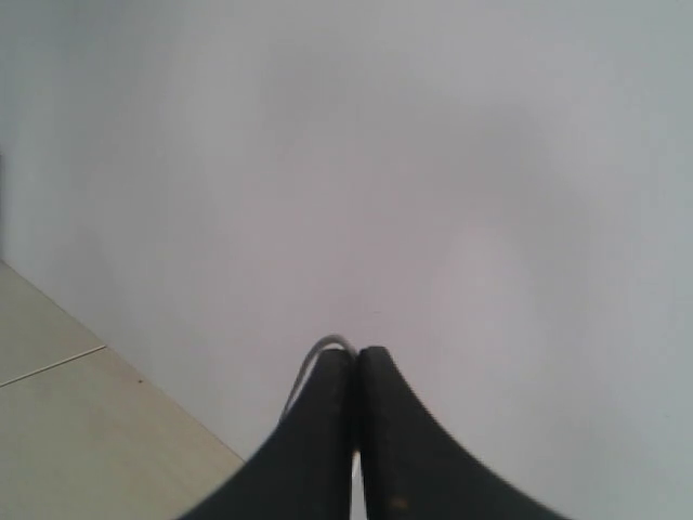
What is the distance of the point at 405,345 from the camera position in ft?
2.011

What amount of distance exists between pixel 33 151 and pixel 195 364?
1.688 ft

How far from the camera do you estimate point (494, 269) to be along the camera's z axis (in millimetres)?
531

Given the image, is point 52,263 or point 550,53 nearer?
point 550,53

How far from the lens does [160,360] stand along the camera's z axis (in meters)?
0.908

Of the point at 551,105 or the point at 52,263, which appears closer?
the point at 551,105

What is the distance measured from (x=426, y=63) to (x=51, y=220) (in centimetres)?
80.9

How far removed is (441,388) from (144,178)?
21.24 inches

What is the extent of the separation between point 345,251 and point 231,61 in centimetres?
27.9

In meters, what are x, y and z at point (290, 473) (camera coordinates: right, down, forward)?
(-0.007, 0.031, 0.071)

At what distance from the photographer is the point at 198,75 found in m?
0.707

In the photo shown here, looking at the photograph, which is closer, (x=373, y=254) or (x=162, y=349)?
(x=373, y=254)

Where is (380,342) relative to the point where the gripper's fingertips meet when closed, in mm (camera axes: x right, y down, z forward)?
(40, 89, 514)

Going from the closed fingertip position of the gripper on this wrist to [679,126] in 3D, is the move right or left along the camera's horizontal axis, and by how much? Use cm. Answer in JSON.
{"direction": "right", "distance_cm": 26.0}

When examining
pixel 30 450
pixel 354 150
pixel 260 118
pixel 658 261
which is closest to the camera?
pixel 658 261

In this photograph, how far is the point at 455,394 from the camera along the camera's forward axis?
59.0cm

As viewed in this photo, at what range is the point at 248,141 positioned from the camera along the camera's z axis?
2.243 ft

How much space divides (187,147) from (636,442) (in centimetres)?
63.5

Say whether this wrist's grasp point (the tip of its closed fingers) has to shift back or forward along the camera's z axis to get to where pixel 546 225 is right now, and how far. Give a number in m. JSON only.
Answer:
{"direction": "forward", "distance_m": 0.375}

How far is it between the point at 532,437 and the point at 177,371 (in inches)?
22.81

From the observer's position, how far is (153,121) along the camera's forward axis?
78.2 centimetres

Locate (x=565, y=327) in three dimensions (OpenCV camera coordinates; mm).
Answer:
(207, 83, 504)

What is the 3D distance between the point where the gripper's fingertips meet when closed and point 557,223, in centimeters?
41.8

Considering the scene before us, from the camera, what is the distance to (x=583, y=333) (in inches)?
19.54

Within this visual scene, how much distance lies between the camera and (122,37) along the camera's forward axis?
30.57 inches

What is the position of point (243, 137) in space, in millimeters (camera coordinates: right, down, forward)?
(-131, -132, 688)

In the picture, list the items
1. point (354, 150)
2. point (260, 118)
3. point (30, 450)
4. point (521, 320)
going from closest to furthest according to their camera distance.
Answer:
1. point (521, 320)
2. point (354, 150)
3. point (260, 118)
4. point (30, 450)
